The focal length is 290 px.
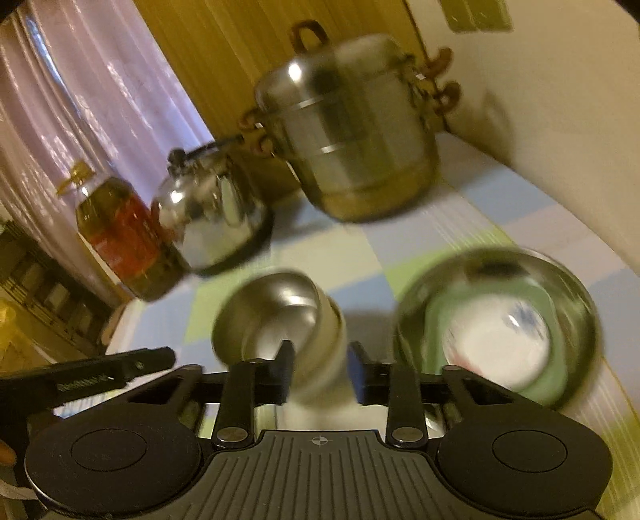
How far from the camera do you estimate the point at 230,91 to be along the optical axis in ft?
1.734

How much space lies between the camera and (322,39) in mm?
395

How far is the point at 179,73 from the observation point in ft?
1.574

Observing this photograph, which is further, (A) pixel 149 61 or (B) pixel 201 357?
(A) pixel 149 61

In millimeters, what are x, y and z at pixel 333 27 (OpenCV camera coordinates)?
(43, -515, 456)

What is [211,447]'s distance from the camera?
55 mm

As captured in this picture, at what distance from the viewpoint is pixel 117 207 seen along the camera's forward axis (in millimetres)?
499

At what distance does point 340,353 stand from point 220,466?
22.9 cm

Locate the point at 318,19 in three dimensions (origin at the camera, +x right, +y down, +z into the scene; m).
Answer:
(0.012, -0.527, 0.442)

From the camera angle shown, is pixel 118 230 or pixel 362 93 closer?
pixel 362 93

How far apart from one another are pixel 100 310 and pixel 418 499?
105.51 inches

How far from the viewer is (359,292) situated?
0.386 m

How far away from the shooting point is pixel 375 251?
42.8 centimetres

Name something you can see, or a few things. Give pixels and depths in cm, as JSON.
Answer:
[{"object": "steel plate", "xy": [568, 280], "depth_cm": 21.3}]

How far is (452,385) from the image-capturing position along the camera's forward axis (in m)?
0.076

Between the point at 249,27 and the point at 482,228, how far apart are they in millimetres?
578

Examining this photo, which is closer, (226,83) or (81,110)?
(226,83)

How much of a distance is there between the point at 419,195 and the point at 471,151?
20.2 centimetres
